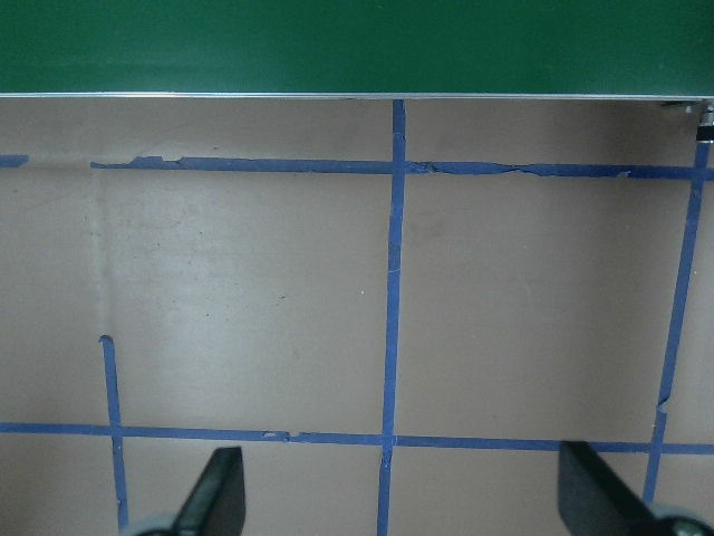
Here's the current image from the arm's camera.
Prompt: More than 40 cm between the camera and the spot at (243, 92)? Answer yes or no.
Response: No.

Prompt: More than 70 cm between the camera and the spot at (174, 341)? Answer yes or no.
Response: No.

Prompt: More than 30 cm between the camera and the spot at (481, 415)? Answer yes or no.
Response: Yes.

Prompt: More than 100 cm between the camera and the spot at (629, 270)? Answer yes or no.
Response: No.

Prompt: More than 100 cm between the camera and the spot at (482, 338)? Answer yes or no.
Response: No.

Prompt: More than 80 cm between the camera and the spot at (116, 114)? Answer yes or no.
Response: No.

